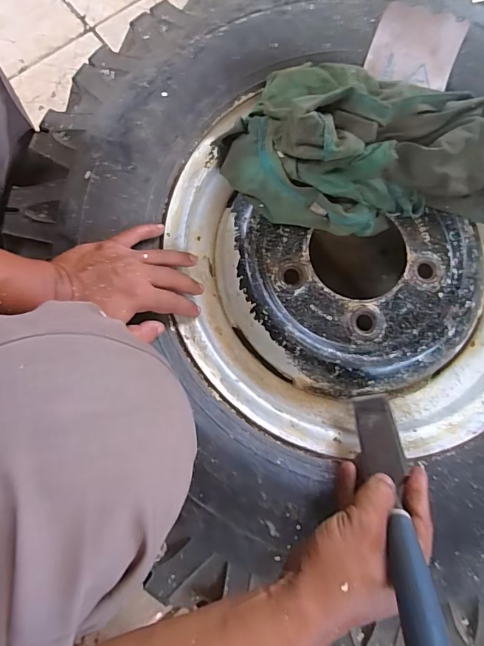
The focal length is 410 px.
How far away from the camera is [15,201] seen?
1.433 feet

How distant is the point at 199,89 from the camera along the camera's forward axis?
0.448m

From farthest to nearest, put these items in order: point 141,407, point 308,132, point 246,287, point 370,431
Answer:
point 246,287 > point 370,431 > point 308,132 > point 141,407

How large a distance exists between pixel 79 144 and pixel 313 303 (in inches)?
12.41

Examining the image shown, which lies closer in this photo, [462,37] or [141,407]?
[141,407]

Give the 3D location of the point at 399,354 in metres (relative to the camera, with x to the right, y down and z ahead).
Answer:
(0.170, 0.029, 0.453)

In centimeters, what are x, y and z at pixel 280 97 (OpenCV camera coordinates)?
(4.3, -25.1, 42.7)

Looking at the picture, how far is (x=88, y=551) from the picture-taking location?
160 millimetres

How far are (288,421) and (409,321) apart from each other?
17.8 cm

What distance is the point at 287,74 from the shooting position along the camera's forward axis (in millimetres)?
439

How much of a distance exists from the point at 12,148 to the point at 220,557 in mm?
479

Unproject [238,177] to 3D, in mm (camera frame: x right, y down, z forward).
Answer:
(-3, -172, 463)

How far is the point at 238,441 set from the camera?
0.416 meters

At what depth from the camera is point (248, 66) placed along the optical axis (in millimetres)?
453

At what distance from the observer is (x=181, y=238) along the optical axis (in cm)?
46.2

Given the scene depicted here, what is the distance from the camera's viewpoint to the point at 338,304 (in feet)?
1.549

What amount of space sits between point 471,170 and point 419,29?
17.9 cm

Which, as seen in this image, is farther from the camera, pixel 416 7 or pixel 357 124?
pixel 416 7

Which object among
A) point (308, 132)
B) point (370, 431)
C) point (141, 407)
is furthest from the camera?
point (370, 431)

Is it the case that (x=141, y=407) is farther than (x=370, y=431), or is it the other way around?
(x=370, y=431)

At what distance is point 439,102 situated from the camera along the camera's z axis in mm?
431

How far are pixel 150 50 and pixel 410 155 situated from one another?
32.0 centimetres

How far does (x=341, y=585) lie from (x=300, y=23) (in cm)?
54.9
